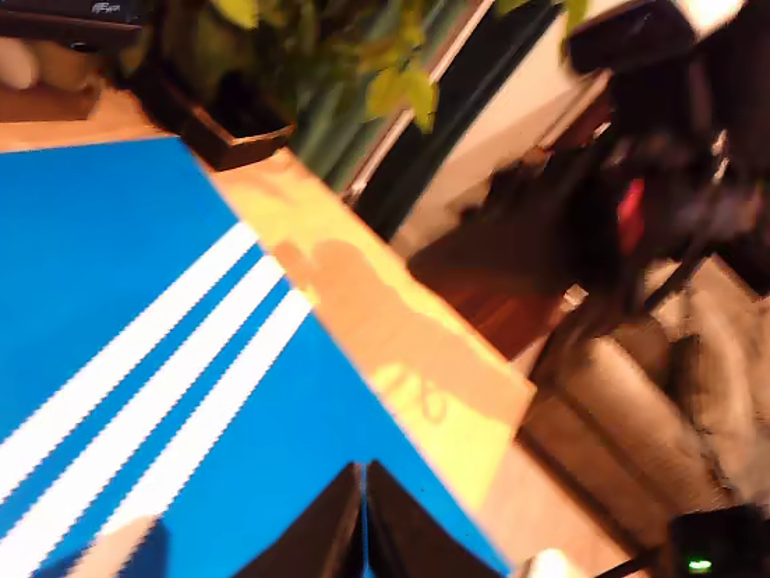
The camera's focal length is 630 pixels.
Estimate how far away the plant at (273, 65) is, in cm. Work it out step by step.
True size: about 28.7 cm
Edge pixels: (122, 65), (420, 65)
Size in pixels = 420 - 122 = 298 px
Depth = focal length * true size / size in pixels = 630 * 28.7 / 298 = 60.7 cm
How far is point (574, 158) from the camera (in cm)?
27.4
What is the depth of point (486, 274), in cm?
27.3
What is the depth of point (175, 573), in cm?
23.2
